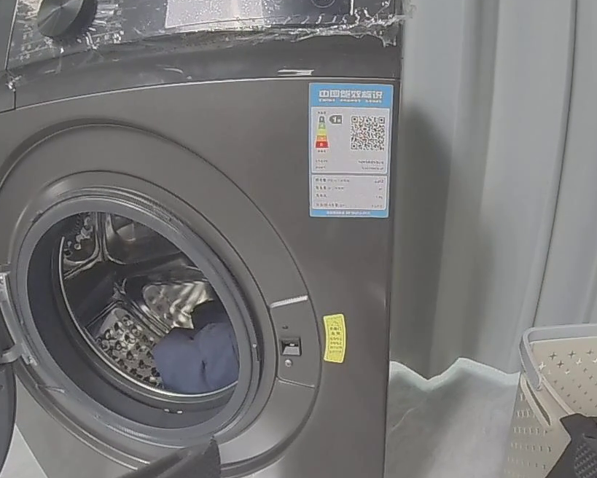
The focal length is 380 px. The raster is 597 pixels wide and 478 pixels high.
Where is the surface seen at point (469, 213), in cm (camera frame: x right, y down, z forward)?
(40.8, -6.4, 84.7)

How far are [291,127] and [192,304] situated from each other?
22.12 inches

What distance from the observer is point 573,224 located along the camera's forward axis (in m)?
0.801

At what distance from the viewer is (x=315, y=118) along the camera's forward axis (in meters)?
0.301

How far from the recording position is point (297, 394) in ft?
1.310

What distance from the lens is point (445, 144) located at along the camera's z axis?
77.5 cm

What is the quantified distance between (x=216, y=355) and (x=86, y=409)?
0.205 metres

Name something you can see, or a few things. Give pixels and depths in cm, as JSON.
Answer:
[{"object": "blue garment", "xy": [197, 357], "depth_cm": 59.1}]

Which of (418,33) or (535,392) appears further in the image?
(418,33)

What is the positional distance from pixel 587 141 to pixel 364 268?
79.7 centimetres

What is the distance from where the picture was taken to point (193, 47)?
29.8 centimetres

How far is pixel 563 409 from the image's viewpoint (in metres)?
0.382

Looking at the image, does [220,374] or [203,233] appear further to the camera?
[220,374]

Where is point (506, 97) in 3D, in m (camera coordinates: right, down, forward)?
(0.475, -0.346, 0.775)

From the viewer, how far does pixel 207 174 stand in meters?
0.341

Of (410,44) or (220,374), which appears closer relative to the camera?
(220,374)

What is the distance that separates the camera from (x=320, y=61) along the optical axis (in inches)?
11.24

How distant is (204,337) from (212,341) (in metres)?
0.026
